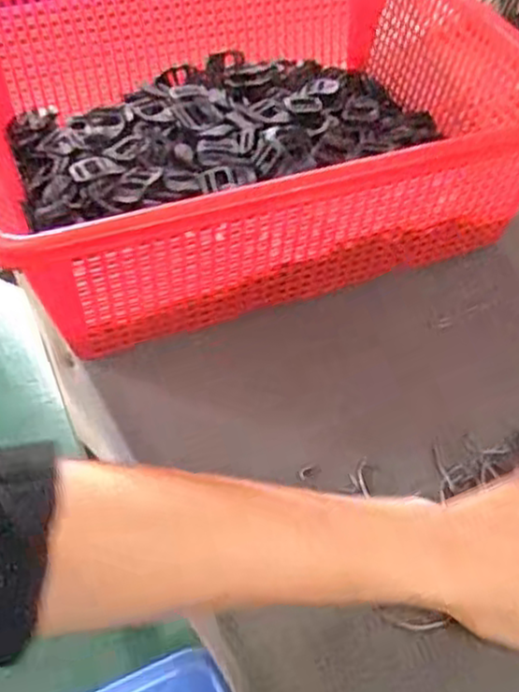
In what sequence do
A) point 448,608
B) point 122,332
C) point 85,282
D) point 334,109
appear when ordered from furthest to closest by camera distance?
1. point 334,109
2. point 122,332
3. point 85,282
4. point 448,608

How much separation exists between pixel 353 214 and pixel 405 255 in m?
0.08

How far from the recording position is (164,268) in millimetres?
424

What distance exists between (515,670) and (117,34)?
575 millimetres

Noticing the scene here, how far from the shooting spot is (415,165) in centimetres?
42.6

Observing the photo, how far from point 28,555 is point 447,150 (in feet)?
1.01

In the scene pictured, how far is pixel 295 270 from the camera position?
0.48 m

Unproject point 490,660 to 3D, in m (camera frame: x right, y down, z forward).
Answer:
(0.114, 0.155, 0.357)

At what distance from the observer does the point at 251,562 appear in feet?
1.05

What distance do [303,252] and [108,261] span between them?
0.13 metres

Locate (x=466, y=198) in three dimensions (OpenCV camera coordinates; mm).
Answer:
(137, -98, 483)

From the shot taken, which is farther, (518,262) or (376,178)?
(518,262)

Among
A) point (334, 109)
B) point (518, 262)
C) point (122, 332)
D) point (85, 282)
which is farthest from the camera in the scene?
point (334, 109)

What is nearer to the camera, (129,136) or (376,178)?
(376,178)

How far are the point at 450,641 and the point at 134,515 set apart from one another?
0.17 m

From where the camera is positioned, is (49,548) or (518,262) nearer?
(49,548)

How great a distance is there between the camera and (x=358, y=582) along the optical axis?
13.08 inches

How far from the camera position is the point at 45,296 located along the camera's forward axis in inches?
16.23

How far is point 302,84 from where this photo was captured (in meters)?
0.64

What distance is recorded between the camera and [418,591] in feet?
1.11

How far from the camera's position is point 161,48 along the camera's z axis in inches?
26.05

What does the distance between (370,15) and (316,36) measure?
6.0 centimetres

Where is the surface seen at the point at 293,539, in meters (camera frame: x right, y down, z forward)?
(0.015, 0.085, 0.324)
